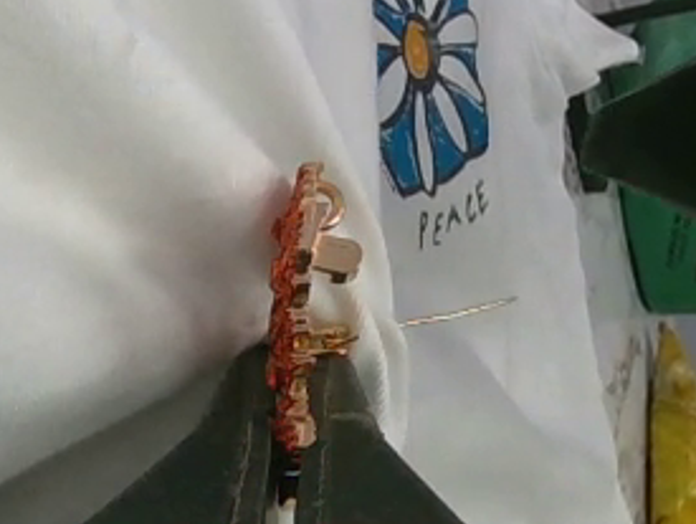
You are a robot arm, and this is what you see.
What's the depth of the surface at (411,72) in this frame, in centimetres? A rough figure will do. Just the number.

27

Depth of the surface at (64,317) from the viewer, in centimetres? A rough figure will do. Just the number.

12

Range to the surface at (540,411), in centimetres? A rough figure will do. Just the number.

35

farther from camera: the surface at (130,24) than the surface at (322,461)?

Yes.

